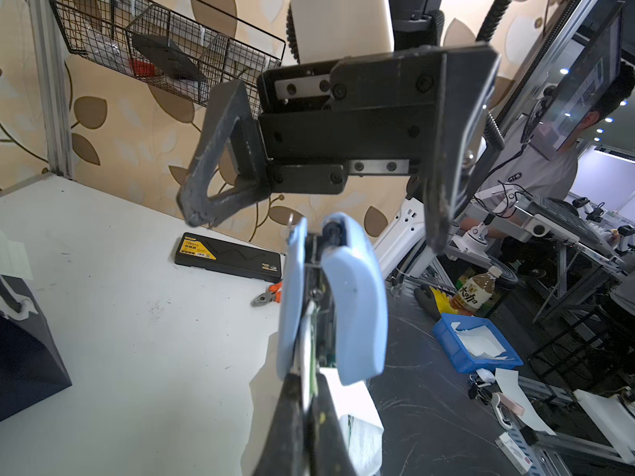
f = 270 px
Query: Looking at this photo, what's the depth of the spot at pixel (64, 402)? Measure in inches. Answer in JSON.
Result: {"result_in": 13.0}
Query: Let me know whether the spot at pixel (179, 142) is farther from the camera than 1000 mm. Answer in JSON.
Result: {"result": false}
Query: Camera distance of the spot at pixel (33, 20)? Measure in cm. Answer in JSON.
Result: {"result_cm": 52.5}
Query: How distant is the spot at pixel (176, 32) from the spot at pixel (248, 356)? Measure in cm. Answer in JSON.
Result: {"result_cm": 63.1}
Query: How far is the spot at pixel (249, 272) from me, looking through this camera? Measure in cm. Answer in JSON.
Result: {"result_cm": 62.8}
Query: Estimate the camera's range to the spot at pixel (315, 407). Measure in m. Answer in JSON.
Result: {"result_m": 0.076}
